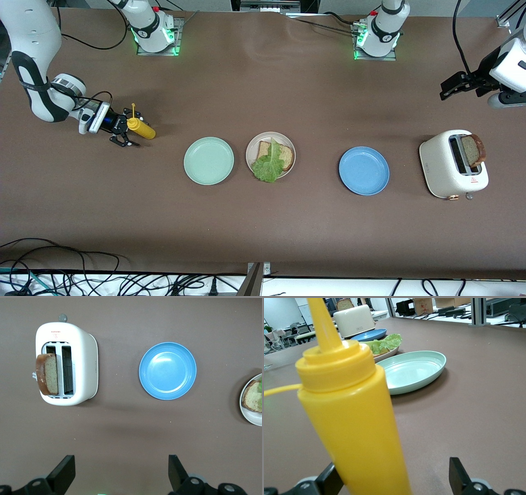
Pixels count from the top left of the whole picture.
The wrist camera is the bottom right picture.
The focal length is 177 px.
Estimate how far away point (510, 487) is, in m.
0.156
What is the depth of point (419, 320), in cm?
111.2
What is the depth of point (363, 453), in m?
0.094
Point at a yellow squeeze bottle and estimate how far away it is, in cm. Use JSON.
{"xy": [355, 423], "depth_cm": 8.4}
